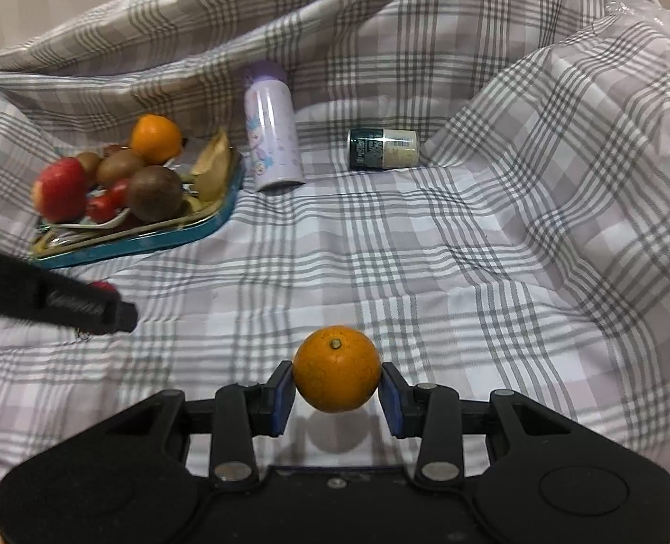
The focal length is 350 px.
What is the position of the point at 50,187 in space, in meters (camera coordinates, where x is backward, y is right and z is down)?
(-0.295, -0.321, -0.099)

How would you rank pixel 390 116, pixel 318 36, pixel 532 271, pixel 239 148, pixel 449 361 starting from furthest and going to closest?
pixel 239 148 → pixel 390 116 → pixel 318 36 → pixel 532 271 → pixel 449 361

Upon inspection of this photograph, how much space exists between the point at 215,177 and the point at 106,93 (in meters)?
0.25

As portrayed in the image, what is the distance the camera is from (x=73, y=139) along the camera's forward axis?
0.46 meters

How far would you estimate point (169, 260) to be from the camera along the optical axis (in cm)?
33.2

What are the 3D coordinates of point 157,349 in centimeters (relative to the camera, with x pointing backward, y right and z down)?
(-26.3, -14.8, 6.3)

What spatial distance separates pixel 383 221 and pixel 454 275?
0.10 metres

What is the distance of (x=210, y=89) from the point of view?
0.44m

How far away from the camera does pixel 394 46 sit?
0.38 meters

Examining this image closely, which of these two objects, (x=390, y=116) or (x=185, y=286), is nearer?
(x=185, y=286)

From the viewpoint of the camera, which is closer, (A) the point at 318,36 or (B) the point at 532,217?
(B) the point at 532,217

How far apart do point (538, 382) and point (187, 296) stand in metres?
0.30

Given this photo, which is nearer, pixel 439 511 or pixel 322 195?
pixel 439 511

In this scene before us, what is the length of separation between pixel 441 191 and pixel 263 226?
0.696 ft

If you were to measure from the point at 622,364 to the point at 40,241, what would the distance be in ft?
2.12

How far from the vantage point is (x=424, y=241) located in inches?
13.59

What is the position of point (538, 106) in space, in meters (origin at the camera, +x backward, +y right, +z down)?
(-0.310, 0.221, -0.183)

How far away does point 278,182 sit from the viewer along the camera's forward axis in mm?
410

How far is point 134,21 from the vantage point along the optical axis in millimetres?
336

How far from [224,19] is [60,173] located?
296 mm

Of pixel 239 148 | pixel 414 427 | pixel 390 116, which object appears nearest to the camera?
pixel 414 427

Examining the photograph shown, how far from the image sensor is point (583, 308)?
247 millimetres

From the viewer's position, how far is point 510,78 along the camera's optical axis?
1.107ft
